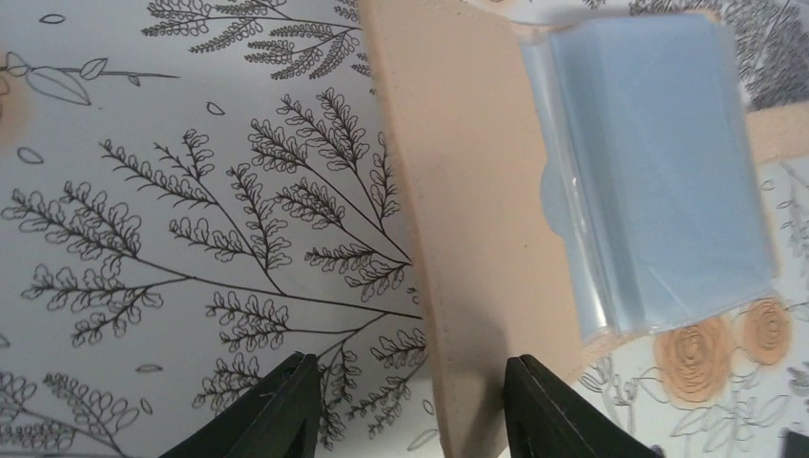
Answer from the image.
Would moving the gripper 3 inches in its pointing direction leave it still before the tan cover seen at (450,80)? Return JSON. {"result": false}
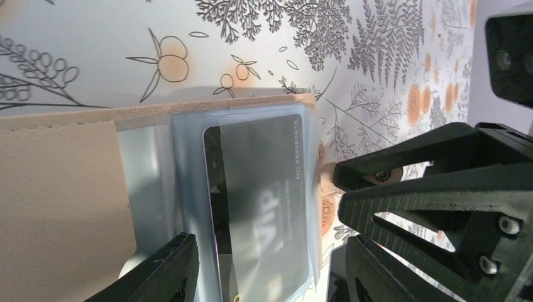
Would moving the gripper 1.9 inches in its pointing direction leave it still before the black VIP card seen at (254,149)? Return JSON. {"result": false}
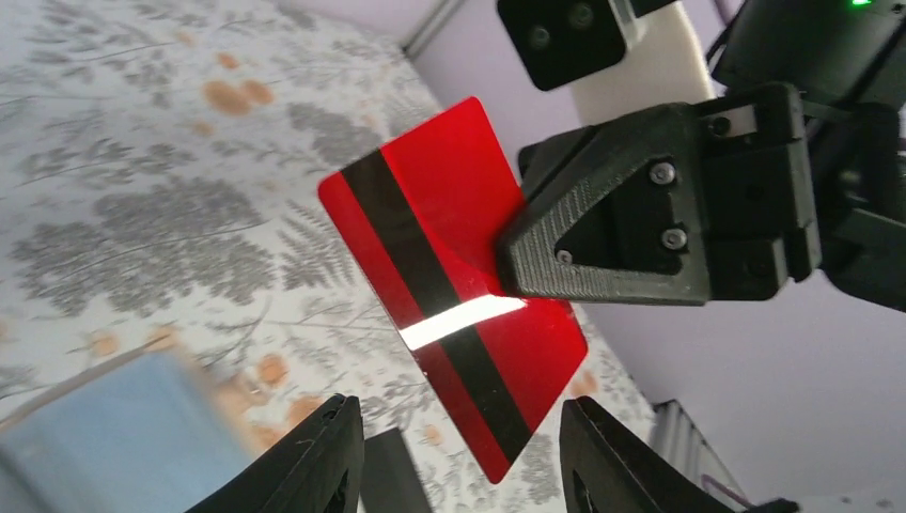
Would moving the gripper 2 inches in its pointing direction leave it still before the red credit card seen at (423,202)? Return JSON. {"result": false}
